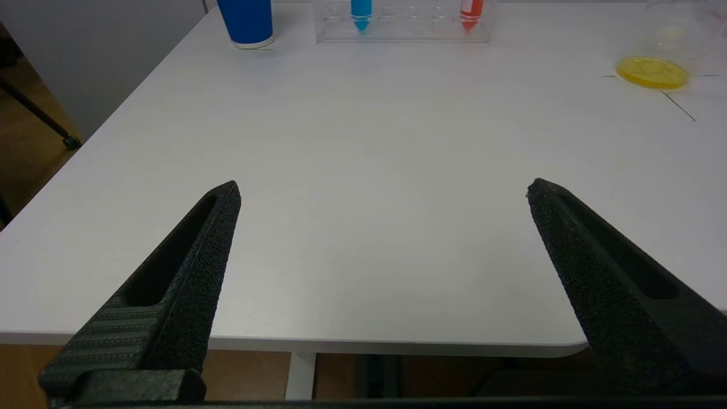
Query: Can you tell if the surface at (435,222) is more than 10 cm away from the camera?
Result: Yes
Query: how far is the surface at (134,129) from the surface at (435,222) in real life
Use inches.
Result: ~13.6 in
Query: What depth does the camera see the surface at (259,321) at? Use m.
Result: ~0.254 m
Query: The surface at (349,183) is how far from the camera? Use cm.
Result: ~34.3 cm
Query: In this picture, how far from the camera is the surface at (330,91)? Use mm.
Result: ~443 mm
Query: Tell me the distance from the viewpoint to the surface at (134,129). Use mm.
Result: ~408 mm
